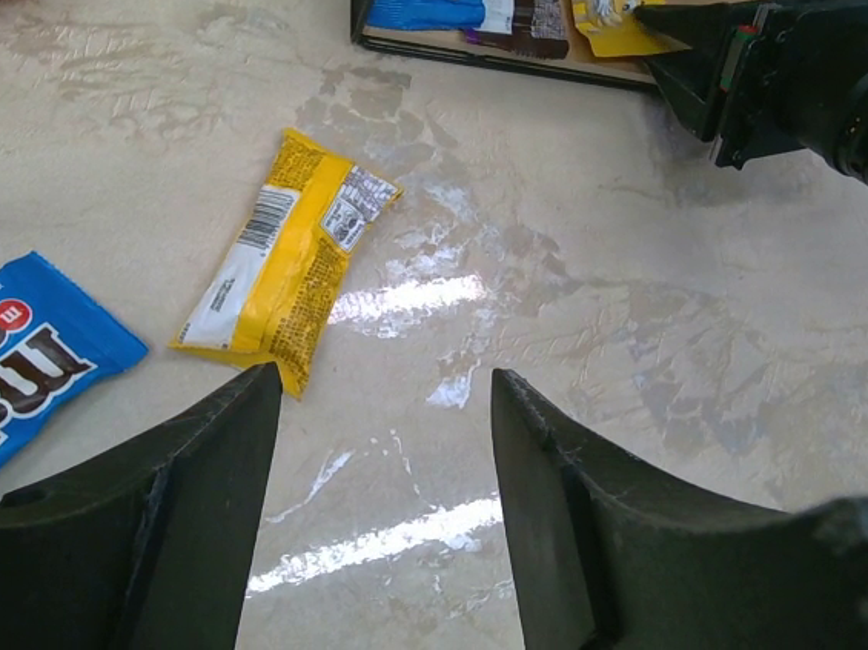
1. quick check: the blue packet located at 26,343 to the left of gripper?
Yes
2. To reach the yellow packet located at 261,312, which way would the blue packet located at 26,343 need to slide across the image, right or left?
Right
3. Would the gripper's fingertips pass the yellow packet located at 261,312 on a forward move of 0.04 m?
No
